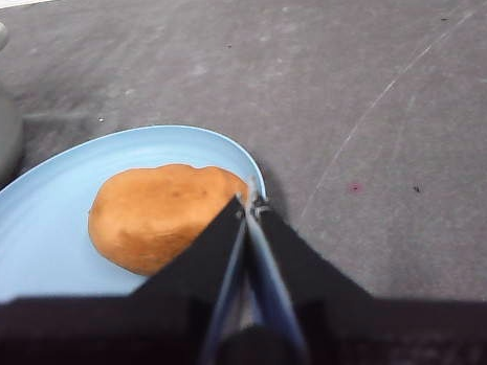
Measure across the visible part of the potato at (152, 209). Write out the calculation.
Real size ~ 7.3 cm
Opposite edges: (99, 253), (205, 167)
Size in the image = sqrt((205 - 99)**2 + (253 - 167)**2) = 136 px
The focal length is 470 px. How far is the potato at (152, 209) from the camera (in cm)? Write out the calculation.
Depth = focal length * real size / size in the image = 470 * 7.3 / 136 = 25.2 cm
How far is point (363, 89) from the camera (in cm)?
39.7
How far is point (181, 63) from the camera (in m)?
0.516
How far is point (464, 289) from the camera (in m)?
0.232
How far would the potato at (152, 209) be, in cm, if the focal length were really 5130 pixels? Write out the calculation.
Depth = focal length * real size / size in the image = 5130 * 7.3 / 136 = 275.4 cm
